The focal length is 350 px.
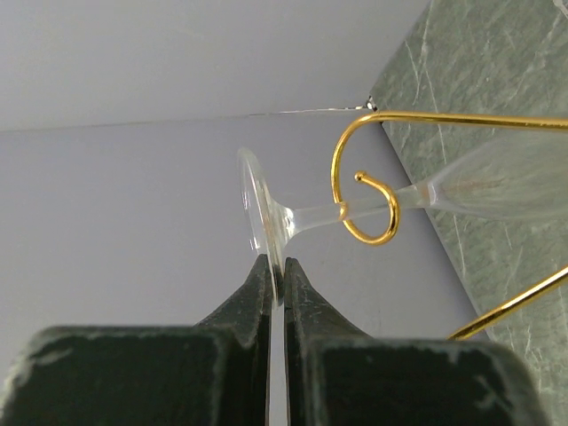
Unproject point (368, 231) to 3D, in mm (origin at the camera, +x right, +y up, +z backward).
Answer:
(136, -25, -551)

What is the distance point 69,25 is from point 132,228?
0.786 ft

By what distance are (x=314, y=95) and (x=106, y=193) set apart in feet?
1.22

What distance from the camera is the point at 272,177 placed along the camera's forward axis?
1.799ft

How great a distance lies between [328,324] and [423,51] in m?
0.56

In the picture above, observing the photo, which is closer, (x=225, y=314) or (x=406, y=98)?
(x=225, y=314)

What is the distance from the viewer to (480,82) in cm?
44.6

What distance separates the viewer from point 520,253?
0.43 metres

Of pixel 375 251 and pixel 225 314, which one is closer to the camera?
pixel 225 314

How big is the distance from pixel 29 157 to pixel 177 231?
8.51 inches

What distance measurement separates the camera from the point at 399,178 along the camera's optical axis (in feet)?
2.05

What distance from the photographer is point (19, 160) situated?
449 mm

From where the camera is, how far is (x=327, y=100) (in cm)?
63.2

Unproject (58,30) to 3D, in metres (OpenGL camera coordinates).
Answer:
(-0.244, 0.200, -0.373)

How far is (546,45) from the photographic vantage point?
1.221ft

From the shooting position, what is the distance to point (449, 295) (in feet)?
1.77

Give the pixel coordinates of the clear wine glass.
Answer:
(426, 192)
